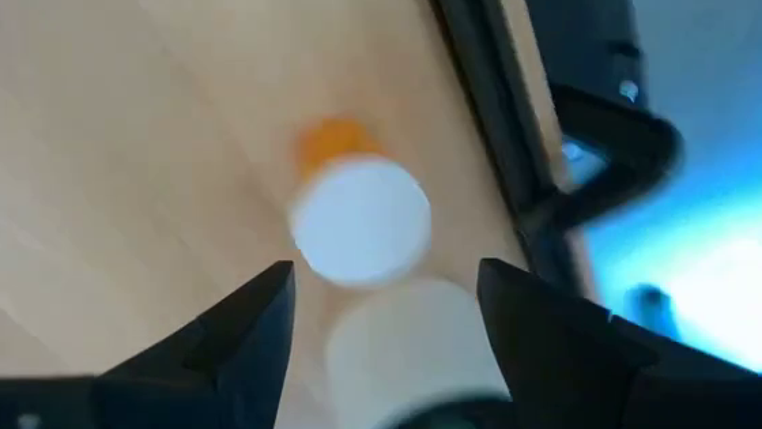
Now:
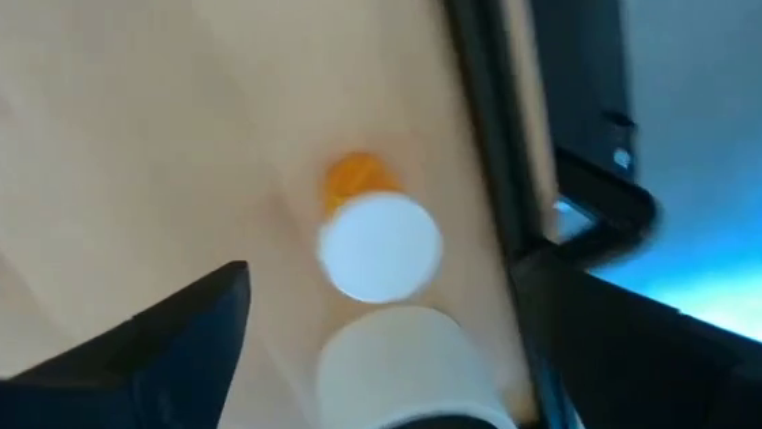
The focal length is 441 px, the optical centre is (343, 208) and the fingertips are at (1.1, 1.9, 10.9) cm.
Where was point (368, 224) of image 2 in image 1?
[345, 198]
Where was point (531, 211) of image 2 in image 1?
[535, 158]
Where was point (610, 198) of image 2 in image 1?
[621, 132]
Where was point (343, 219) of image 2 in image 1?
[313, 196]
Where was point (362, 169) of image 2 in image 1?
[337, 137]
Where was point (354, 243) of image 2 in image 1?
[330, 222]
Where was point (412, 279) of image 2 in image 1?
[403, 253]
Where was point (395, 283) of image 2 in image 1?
[383, 259]
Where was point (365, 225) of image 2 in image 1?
[342, 200]
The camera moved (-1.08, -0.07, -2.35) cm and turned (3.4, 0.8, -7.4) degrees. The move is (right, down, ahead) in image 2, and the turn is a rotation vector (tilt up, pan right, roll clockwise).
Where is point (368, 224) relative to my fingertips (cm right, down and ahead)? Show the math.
Match in image 1: (345, 198)
Lens distortion: small
Corrected for the turn = (345, 198) rotated by (-3.4, -0.8, 7.4) degrees = (338, 224)
Shift in x = 338 - 368 = -30 px
Pixels from centre = 338 - 343 = -5 px
Depth = (focal length * move right - pixels from centre * move ahead) / shift = (441 * (-1.08) - (-5) * (-2.35)) / (-30) = (-476.28 - 11.75) / (-30) = -488.03 / (-30) = 16.3 cm
Right of the camera = (x - centre x) * depth / focal length = (368 - 343) * 16.3 / 441 = 0.9 cm
Down from the camera = (y - centre y) * depth / focal length = (224 - 208) * 16.3 / 441 = 0.6 cm
From the fingertips = (right, down, depth) - fingertips = (0.9, 0.6, 16.3) - (1.1, 1.9, 10.9) = (-0.2, -1.3, 5.4) cm
Would closing now pinch that exact spot? no
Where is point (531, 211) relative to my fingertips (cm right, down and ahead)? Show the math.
Match in image 1: (535, 158)
Lens distortion: small
Corrected for the turn = (535, 158) rotated by (-3.4, -0.8, 7.4) degrees = (530, 209)
Shift in y = 209 - 211 = -2 px, too small to triangulate
Estimated depth: about 22.6 cm
Right of the camera = (x - centre x) * depth / focal length = (531 - 343) * 22.6 / 441 = 9.6 cm
Down from the camera = (y - centre y) * depth / focal length = (211 - 208) * 22.6 / 441 = 0.2 cm
From the fingertips = (right, down, depth) - fingertips = (9.6, 0.2, 22.6) - (1.1, 1.9, 10.9) = (8.5, -1.7, 11.7) cm
Would closing now pinch that exact spot? no
